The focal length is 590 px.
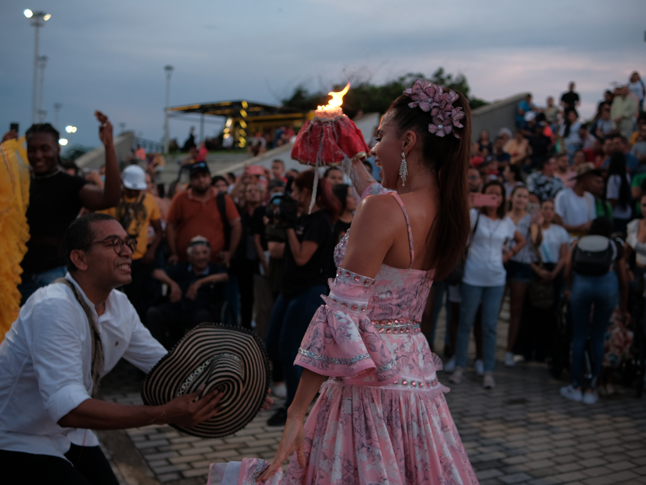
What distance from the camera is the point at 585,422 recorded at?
208 inches

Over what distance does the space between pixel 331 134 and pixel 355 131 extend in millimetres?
141

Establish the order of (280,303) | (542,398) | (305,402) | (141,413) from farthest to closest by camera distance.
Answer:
1. (542,398)
2. (280,303)
3. (141,413)
4. (305,402)

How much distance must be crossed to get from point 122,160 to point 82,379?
2254 centimetres

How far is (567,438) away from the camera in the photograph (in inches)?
191

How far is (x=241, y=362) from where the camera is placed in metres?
2.52

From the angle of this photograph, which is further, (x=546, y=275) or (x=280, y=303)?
(x=546, y=275)

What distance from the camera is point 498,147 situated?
44.4 ft

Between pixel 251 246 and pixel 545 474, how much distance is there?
4.21 metres

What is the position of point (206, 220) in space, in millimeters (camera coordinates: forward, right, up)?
(6694, -1324, 250)

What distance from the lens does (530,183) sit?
30.6 feet

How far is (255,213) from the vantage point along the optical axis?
280 inches

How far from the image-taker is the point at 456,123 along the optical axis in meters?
2.06

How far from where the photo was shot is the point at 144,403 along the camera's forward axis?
247 centimetres

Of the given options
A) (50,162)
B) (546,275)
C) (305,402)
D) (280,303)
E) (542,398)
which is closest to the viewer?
(305,402)

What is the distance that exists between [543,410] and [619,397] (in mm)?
1098

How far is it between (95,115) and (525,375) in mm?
5298

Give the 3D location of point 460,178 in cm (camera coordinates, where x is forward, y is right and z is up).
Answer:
(213, 49, 23)

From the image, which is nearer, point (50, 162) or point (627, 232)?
point (50, 162)

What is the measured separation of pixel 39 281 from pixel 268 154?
14771mm

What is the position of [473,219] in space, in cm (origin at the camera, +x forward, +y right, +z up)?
(641, 162, 24)

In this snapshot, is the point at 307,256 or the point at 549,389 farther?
the point at 549,389

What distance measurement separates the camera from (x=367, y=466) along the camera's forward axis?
6.26ft
